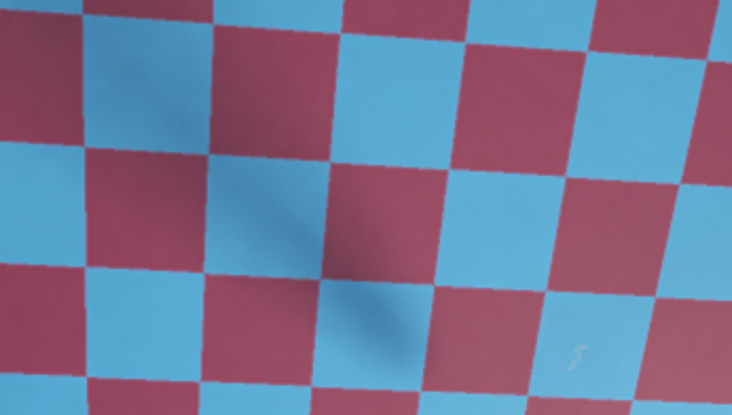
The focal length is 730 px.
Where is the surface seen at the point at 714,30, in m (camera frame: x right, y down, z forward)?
(0.055, -0.028, 0.131)

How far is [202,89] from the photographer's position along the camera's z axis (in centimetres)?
11.9

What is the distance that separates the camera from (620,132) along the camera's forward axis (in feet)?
0.43

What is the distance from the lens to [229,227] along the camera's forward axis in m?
0.12

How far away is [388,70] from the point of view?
0.405 feet

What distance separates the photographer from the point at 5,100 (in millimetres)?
114

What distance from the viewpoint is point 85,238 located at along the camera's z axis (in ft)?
0.39

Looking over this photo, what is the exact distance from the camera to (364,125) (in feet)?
0.41

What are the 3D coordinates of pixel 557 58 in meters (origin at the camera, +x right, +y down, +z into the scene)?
(0.030, -0.024, 0.128)

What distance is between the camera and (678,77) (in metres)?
0.13

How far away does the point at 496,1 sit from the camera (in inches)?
4.90
